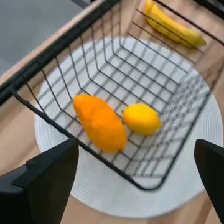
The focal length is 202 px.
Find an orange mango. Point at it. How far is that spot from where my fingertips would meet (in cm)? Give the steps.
Where the fingertips would meet: at (141, 149), depth ≈ 11.0 cm
Orange mango: at (101, 121), depth ≈ 31.8 cm
Ahead = object depth − fingertip depth = 31.8 − 11.0 = 20.8 cm
Right of the fingertips ≈ -4.4 cm
Down from the fingertips ≈ -0.7 cm
Total distance = √(ahead² + right² + down²) = √(20.8² + (-4.4)² + (-0.7)²) = 21.3 cm
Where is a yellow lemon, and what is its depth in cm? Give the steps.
Pixel: (141, 118)
Opposite edges: (130, 104), (152, 133)
Span in pixels = √((152 − 130)² + (133 − 104)²) = 36 px
Actual span ≈ 6.4 cm
Distance from the camera = focal length × actual span / span in pixels = 202 × 6.4 / 36 = 35.9 cm
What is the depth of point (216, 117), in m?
0.426
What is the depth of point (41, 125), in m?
0.351
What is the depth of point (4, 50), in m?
1.368
